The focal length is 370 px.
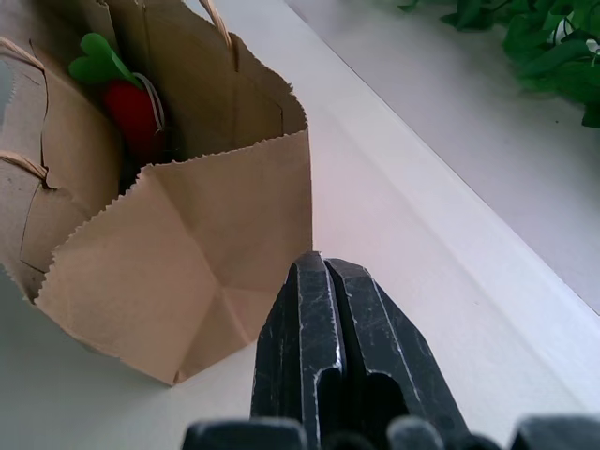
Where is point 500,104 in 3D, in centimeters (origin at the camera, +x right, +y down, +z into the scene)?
(18.4, -10.8, 32.8)

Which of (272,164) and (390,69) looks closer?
(272,164)

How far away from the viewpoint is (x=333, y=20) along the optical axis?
380 millimetres

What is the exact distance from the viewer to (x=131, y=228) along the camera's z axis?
10.7 centimetres

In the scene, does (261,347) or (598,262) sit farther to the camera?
(598,262)

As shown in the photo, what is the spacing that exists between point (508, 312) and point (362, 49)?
0.271 meters

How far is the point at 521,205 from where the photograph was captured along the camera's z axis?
277 millimetres

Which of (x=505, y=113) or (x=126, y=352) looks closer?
(x=126, y=352)

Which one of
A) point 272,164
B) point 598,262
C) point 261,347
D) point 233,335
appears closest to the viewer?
point 261,347

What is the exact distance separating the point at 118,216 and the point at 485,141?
0.984 feet

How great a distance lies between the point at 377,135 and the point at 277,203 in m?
0.204

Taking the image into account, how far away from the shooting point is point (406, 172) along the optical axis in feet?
0.950

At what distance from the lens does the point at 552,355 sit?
22.4 centimetres

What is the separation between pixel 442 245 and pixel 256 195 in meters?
0.180

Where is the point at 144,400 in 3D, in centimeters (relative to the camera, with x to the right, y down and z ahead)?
(-7.9, 9.2, 19.2)

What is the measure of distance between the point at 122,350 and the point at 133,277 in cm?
3.3

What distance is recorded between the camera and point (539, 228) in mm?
268

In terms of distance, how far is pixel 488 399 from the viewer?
0.689 ft

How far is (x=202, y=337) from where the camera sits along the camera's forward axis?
16.9cm

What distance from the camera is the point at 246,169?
114 millimetres

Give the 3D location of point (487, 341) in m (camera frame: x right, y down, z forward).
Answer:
(0.119, 0.072, 0.226)

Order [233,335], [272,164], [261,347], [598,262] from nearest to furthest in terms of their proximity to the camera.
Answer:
[261,347] → [272,164] → [233,335] → [598,262]

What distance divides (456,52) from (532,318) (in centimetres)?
26.6
